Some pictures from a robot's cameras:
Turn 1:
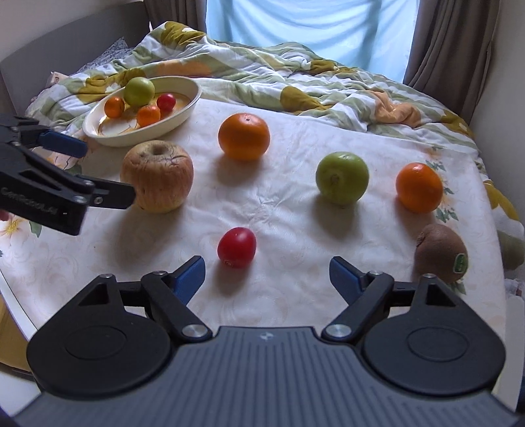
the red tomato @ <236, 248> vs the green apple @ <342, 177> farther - the green apple
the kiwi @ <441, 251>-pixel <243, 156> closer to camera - the kiwi @ <441, 251>
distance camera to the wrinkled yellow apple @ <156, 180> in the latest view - 18.3 cm
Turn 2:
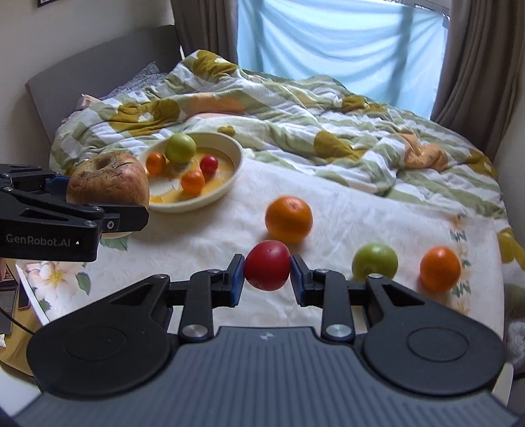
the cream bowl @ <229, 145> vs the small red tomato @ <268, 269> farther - the cream bowl
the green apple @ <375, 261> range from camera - 22.7 cm
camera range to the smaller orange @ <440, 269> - 21.9 cm
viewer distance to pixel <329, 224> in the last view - 31.4 cm
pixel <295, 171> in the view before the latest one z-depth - 26.3 cm
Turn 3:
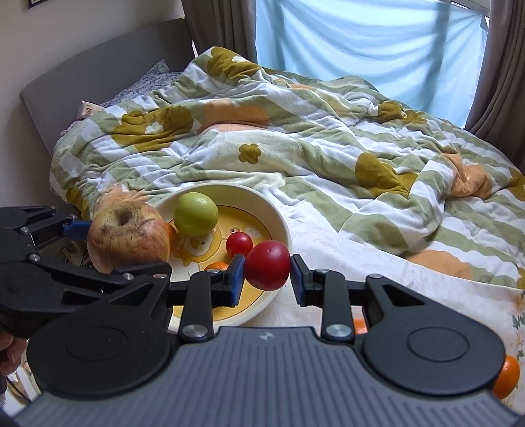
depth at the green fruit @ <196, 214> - 27.0 cm
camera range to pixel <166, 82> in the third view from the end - 37.4 cm
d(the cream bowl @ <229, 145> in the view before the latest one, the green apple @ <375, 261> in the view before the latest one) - 29.4 cm
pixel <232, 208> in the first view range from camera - 22.8 cm
